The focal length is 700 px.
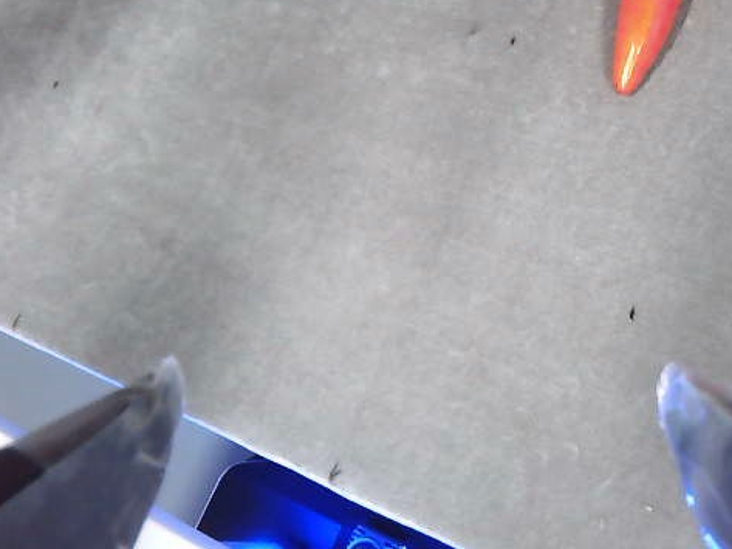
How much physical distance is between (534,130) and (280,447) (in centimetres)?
20.9

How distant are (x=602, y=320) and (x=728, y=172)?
0.308 feet

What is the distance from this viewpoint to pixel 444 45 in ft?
1.271

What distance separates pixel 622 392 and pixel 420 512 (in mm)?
110

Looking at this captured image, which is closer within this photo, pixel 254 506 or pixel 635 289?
pixel 635 289

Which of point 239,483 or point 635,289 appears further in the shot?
point 239,483

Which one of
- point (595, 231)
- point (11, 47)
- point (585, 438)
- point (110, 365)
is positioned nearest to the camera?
point (585, 438)

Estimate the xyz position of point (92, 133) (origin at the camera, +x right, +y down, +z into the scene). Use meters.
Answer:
(-0.170, -0.088, 0.450)

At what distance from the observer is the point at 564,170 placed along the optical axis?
1.141ft

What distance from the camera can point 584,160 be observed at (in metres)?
0.346

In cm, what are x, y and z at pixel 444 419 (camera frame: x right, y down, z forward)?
(3.8, 7.0, 33.7)

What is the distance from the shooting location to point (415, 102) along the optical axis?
0.384m

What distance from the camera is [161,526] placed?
0.368 m

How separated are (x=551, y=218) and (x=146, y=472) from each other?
0.266 meters

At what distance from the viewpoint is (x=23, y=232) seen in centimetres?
44.7

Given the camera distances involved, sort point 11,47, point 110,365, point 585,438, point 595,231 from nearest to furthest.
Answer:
point 585,438 → point 595,231 → point 110,365 → point 11,47

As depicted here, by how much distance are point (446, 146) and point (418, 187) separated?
28mm

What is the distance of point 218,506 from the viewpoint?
1032mm

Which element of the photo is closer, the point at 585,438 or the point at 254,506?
the point at 585,438

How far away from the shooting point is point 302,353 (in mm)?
369

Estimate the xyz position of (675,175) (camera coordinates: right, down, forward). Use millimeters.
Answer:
(151, -48, 329)

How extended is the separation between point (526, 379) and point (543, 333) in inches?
0.94

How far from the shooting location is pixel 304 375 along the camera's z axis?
0.366 m
